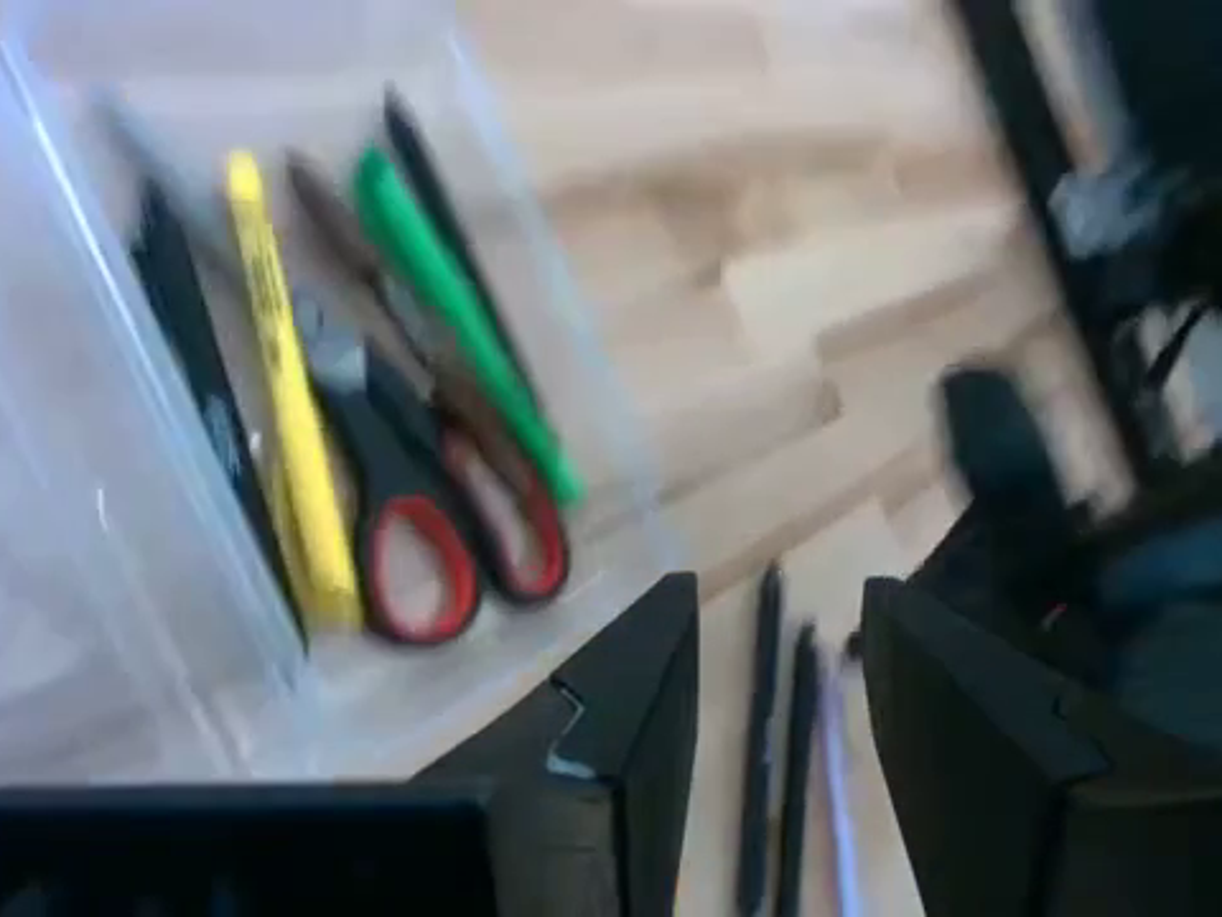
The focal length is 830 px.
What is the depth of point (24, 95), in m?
0.225
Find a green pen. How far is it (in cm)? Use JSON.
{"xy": [459, 322], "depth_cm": 27.9}
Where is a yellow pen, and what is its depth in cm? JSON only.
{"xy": [288, 383], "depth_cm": 24.0}
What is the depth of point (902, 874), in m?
0.379
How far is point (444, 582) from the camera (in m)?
0.269
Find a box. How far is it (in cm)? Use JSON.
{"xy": [39, 510], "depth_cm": 20.8}
